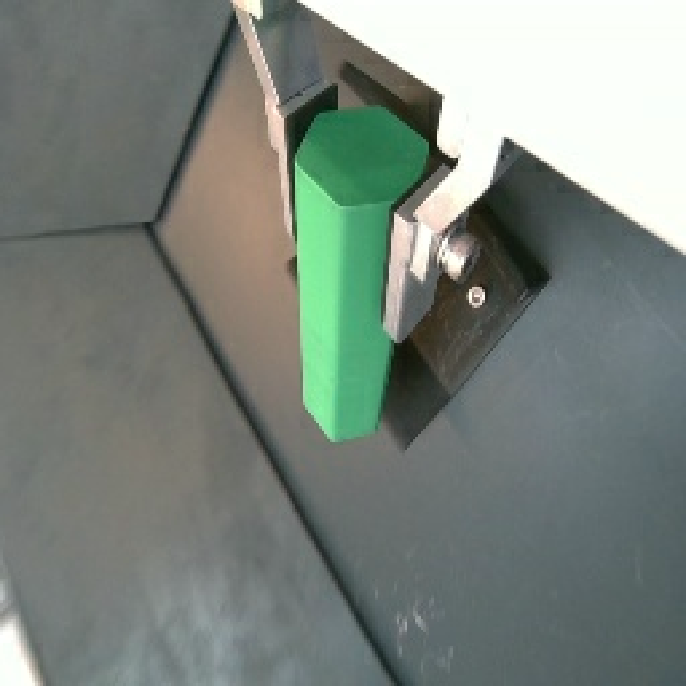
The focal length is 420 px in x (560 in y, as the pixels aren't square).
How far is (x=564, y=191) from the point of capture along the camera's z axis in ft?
0.727

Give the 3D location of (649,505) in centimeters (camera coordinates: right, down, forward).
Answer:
(16.4, 6.3, 21.5)

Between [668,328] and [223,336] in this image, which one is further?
[223,336]

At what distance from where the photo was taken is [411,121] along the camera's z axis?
236mm

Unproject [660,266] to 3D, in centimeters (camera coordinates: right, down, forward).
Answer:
(15.9, -2.8, 20.3)

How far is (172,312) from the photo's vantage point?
1.272 feet

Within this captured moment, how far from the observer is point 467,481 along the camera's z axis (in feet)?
0.877

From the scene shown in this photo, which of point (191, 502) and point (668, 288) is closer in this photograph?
point (668, 288)

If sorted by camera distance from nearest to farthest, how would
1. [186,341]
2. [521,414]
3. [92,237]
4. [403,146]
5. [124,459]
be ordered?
[403,146], [521,414], [124,459], [186,341], [92,237]

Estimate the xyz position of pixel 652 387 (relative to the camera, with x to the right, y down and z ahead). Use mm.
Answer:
(160, 17, 210)

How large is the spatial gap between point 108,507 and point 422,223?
333 mm

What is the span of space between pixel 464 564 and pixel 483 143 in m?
0.238

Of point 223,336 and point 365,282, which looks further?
point 223,336

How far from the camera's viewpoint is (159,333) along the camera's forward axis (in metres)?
0.381

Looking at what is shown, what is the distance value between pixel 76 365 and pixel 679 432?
1.424 ft

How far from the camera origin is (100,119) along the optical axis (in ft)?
1.168

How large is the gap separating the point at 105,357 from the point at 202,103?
0.620ft

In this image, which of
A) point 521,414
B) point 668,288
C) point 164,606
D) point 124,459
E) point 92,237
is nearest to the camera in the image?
point 668,288

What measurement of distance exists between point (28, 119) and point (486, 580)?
1.481ft

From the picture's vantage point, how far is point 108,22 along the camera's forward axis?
321 mm

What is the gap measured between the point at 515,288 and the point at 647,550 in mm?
141

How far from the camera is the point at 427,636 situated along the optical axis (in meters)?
0.296

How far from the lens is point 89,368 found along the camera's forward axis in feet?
1.210
